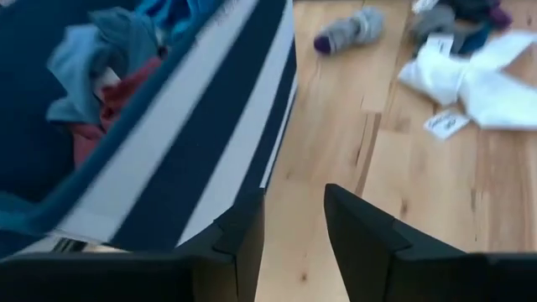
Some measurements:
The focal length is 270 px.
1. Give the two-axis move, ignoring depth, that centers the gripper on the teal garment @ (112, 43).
Left: 0.173m, then up: 0.068m.
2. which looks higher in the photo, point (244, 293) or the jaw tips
The jaw tips.
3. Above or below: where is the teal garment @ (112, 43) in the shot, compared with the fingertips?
Above.
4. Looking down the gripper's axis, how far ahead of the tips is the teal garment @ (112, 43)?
Approximately 0.201m.
